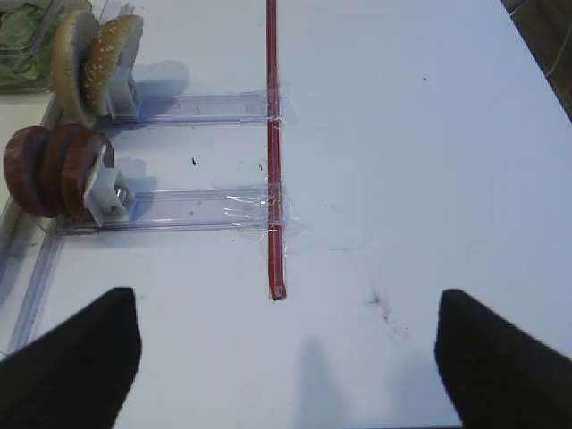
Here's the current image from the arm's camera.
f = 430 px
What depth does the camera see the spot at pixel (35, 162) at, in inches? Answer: The camera is 10.6 inches from the spot at pixel (35, 162).
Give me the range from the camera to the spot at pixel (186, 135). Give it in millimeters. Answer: Somewhere near 375 millimeters.
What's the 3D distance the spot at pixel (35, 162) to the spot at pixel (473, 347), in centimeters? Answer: I'd say 26.6 centimeters.
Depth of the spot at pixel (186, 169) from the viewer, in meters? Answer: Looks like 0.352 meters.
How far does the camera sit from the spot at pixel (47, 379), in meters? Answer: The spot at pixel (47, 379) sits about 0.078 meters away.
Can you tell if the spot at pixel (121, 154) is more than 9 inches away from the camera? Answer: yes
